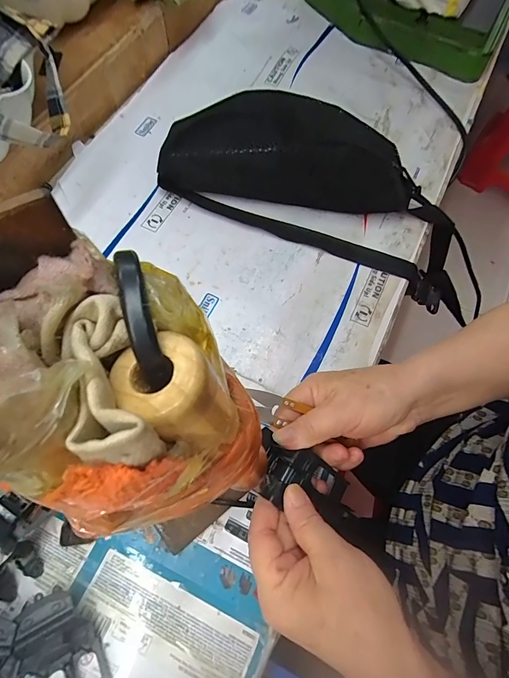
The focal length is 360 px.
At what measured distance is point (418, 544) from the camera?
1.153 feet

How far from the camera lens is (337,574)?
20.8 centimetres

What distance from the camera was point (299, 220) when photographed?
416mm

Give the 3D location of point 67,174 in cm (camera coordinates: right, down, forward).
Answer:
(-22.1, -19.5, 42.6)

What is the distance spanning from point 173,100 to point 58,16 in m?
0.152

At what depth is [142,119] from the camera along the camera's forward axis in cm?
47.3

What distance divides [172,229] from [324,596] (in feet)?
1.182

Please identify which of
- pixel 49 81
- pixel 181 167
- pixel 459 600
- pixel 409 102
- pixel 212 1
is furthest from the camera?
pixel 212 1

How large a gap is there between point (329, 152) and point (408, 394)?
265 millimetres

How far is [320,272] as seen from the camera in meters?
0.393

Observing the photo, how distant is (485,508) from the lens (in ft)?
0.938

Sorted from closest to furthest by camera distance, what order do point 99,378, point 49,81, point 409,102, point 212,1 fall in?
point 99,378 < point 49,81 < point 409,102 < point 212,1

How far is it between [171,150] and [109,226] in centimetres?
11.0

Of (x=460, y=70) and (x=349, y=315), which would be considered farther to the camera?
(x=460, y=70)

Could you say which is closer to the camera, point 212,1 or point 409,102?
point 409,102

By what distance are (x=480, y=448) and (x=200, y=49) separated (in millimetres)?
617

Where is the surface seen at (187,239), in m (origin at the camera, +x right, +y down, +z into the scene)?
(-0.075, -0.111, 0.401)

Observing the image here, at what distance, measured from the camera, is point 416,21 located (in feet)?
1.752

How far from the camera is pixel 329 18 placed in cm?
58.5

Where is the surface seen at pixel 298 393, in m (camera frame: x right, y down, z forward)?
(0.035, 0.044, 0.289)

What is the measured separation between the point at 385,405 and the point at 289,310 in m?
0.149

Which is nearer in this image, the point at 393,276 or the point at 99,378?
the point at 99,378

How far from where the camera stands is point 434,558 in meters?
0.322
